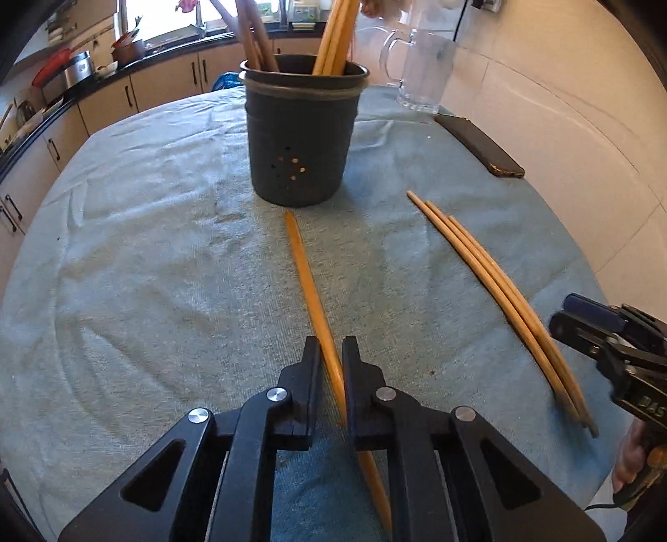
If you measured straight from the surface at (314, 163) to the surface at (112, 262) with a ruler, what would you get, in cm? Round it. 17
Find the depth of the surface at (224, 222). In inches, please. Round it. 7
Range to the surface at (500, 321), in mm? 150
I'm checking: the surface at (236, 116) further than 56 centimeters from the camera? No.
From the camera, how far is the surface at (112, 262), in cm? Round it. 14
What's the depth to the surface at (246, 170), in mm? 205
